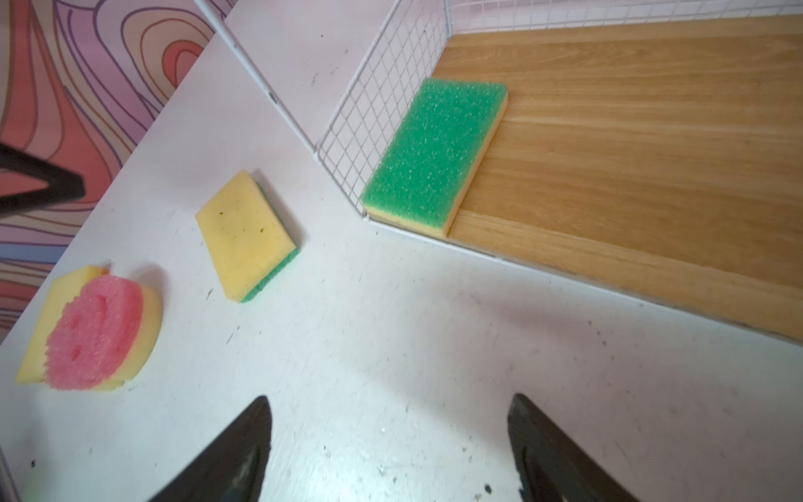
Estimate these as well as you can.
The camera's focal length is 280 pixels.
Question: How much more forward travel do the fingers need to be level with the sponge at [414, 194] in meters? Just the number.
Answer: 0.133

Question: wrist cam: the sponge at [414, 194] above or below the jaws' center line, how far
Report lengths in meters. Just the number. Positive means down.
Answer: -0.032

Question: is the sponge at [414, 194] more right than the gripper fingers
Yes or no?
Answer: Yes.

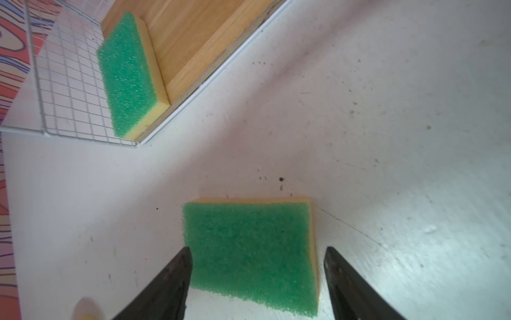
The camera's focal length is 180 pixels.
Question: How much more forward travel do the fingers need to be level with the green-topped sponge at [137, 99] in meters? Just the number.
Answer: 0.121

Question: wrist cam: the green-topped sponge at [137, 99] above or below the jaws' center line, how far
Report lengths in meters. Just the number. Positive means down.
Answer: -0.056

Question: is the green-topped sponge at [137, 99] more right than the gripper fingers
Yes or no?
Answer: No.

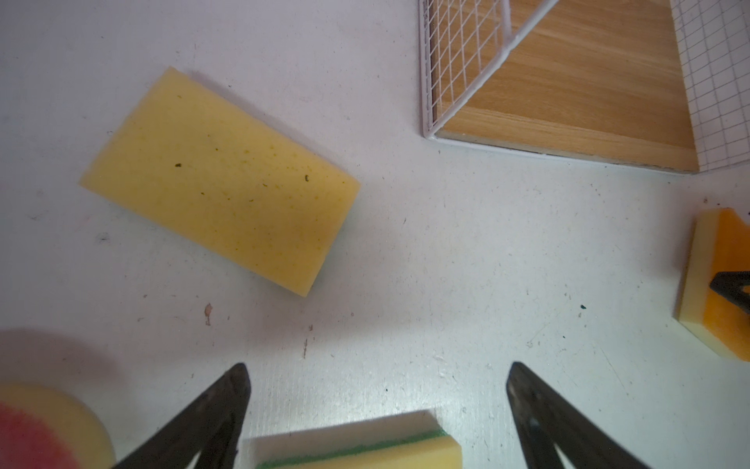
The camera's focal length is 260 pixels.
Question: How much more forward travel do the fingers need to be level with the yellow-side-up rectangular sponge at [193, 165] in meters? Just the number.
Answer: 0.070

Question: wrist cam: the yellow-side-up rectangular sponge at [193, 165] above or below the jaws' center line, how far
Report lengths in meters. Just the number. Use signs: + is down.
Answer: -0.056

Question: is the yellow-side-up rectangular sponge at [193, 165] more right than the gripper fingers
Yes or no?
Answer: No.

